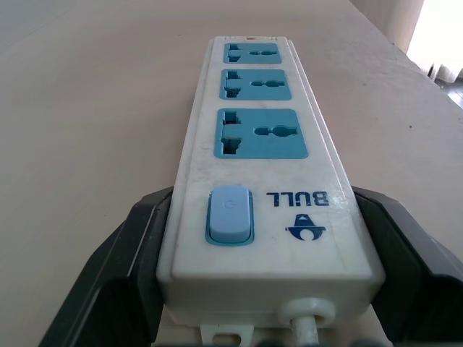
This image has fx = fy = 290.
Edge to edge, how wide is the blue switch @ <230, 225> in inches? Around 0.5 inches.
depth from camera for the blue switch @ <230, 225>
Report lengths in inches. Around 2.9 inches.
